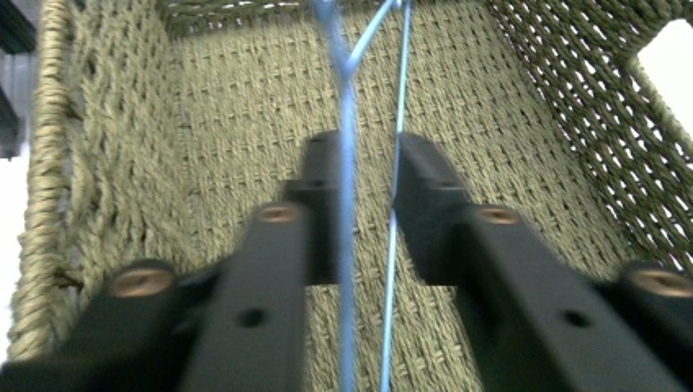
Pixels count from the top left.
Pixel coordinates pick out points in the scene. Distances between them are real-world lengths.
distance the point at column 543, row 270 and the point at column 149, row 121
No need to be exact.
18cm

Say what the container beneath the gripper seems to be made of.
It seems to be made of woven, twisted cord or plant fibre.

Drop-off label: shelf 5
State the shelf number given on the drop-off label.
Shelf 5

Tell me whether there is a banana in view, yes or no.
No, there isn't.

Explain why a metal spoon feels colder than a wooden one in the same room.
Metal conducts heat away from your hand faster than wood does.

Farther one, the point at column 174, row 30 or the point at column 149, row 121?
The point at column 174, row 30

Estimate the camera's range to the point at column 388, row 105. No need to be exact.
24cm

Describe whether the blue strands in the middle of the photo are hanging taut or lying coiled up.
They are stretched out fairly straight rather than coiled up.

